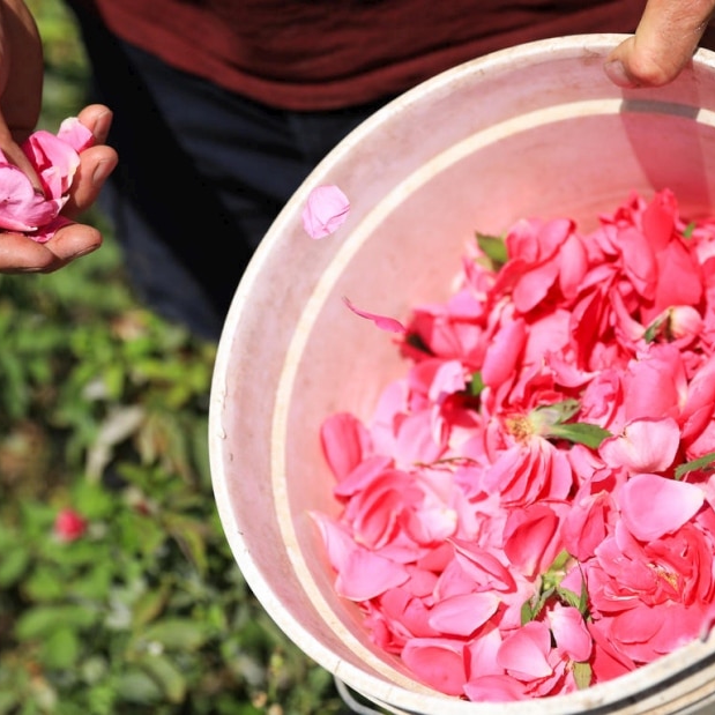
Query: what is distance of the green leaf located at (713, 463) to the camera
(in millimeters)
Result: In camera coordinates, the green leaf located at (713, 463) has a depth of 688 millimeters.
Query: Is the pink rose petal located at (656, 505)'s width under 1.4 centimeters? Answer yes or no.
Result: No.
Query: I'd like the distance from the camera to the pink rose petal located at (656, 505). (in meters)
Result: The pink rose petal located at (656, 505) is at a depth of 0.662 meters.
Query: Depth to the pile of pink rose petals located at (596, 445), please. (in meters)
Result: The pile of pink rose petals located at (596, 445) lies at roughly 0.718 meters from the camera.
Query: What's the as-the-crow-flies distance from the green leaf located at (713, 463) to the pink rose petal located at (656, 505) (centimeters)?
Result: The distance of the green leaf located at (713, 463) from the pink rose petal located at (656, 505) is about 4.1 centimeters.
